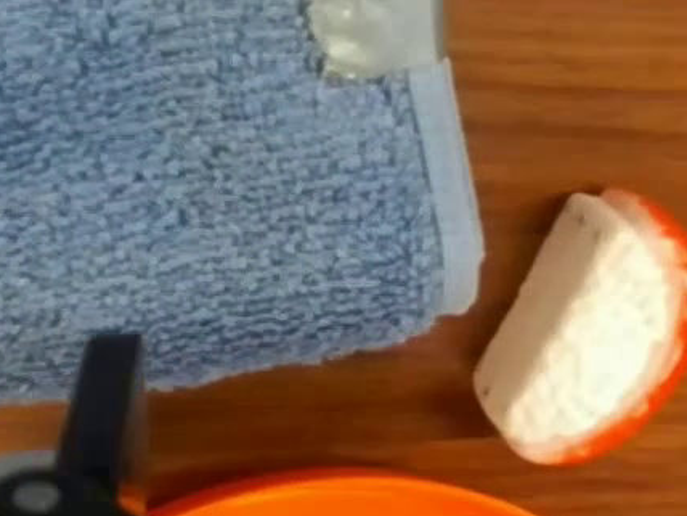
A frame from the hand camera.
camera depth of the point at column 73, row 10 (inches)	8
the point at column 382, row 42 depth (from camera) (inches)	9
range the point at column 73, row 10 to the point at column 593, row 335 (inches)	5
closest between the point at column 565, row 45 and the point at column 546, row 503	point at column 565, row 45
